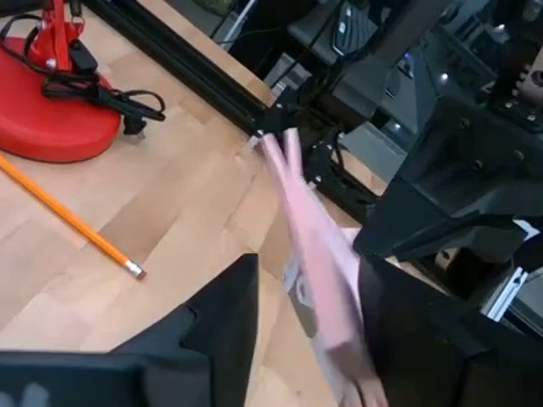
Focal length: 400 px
So how far is the loose pencil near (48, 199) from the spot at (78, 241)?
Answer:
Approx. 4.4 centimetres
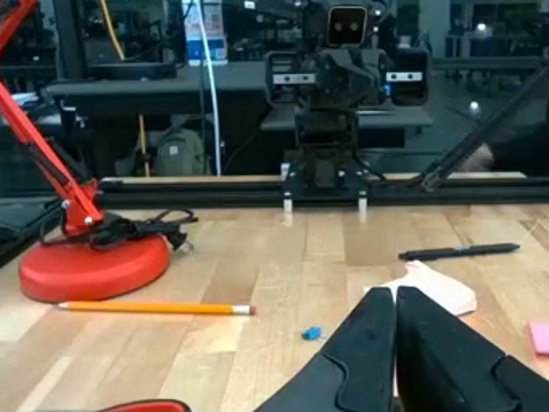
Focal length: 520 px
So how far is the table near (295, 266) from the spot at (498, 214)?
Answer:
Approx. 32.0 centimetres
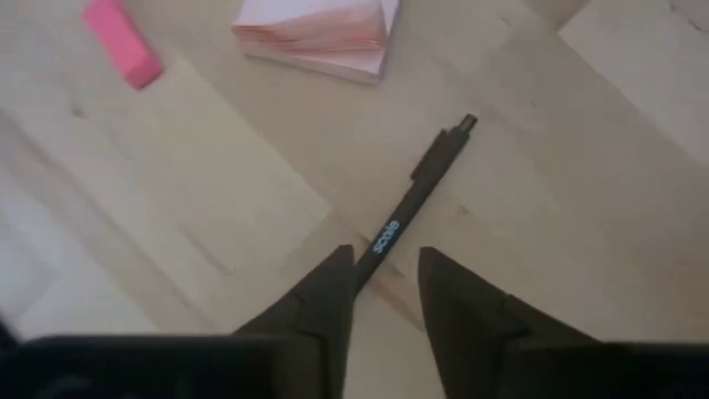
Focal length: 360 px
So how far is the spot at (273, 236) from the black pen near (412, 202)?
Answer:
Approx. 7.6 centimetres
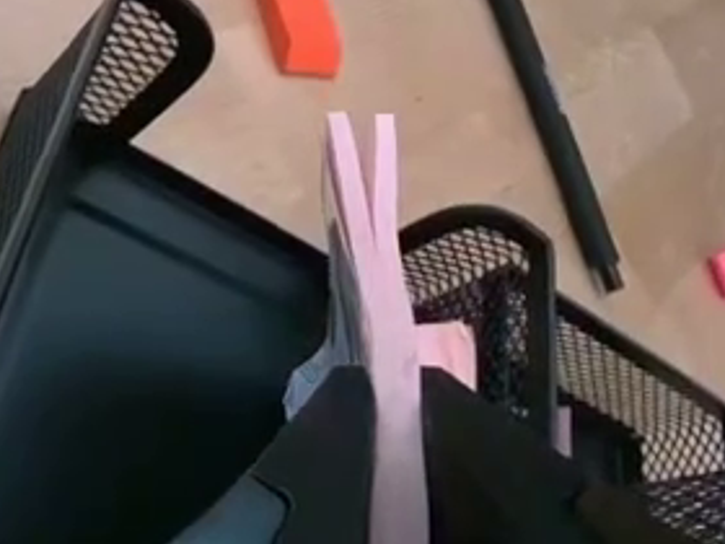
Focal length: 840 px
So how far is the spot at (190, 22) from the spot at (671, 112)?
Answer:
Approx. 30.8 centimetres
